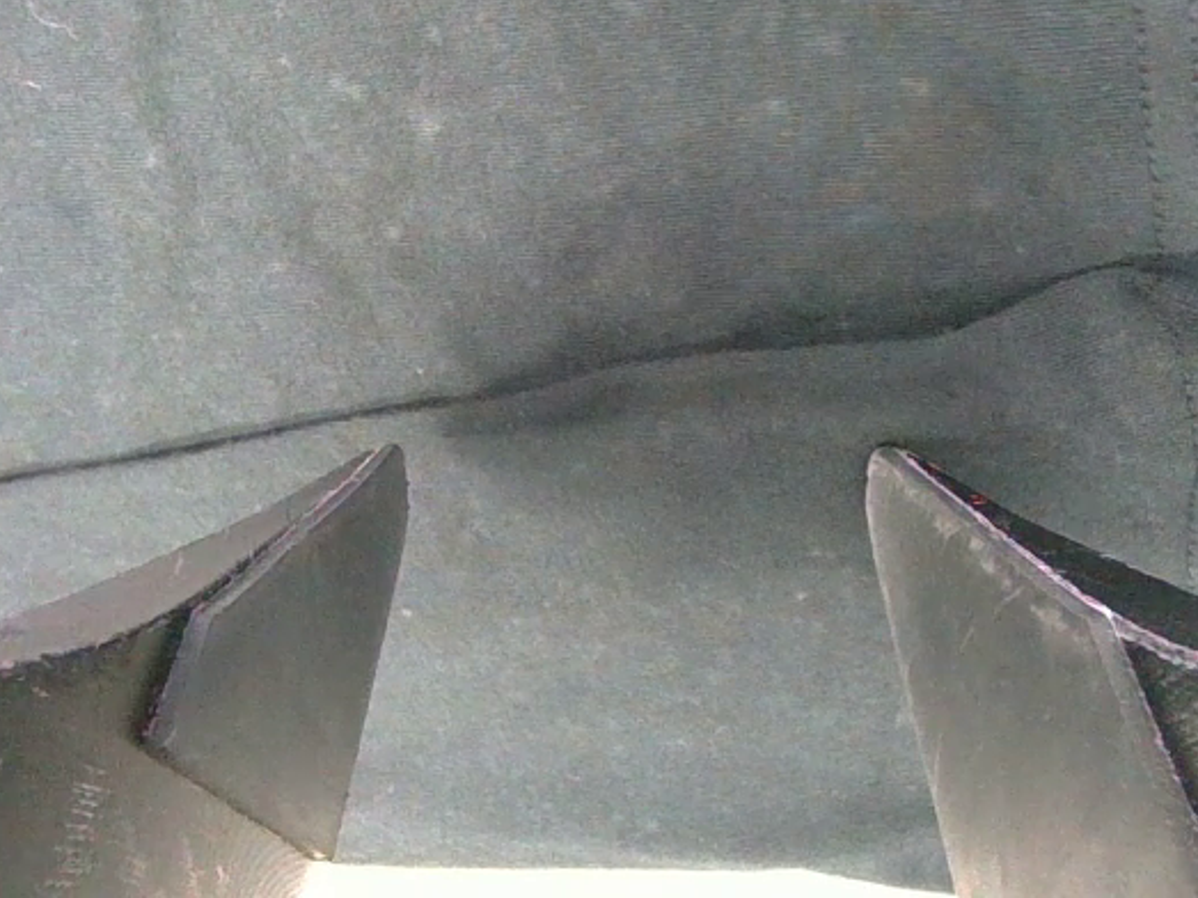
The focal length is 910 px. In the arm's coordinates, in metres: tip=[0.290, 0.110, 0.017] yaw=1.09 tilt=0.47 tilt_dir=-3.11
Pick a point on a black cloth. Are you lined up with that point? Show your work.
Black cloth: at (580, 99)
Going straight down, the gripper lands at: (644, 450)
Offset right in the picture ≈ -0.010 m
Offset up in the picture ≈ 0.058 m
Picture right, in the arm's axes = (cos(yaw), sin(yaw)) = (cos(1.09), sin(1.09)) = (0.462, 0.887)
Picture up, in the arm's axes = (-sin(yaw), cos(yaw)) = (-0.887, 0.462)
Move = offset right × picture right + offset up × picture up = -0.010 × (0.462, 0.887) + 0.058 × (-0.887, 0.462) = (-0.056, 0.018) m
Target = tip + move = (0.290, 0.110) + (-0.056, 0.018) = (0.234, 0.128) m
Length of the move = √((-0.056)² + 0.018²) = 0.059 m
Lined up (within 0.02 m)? 0.059 ≥ 0.02, so no
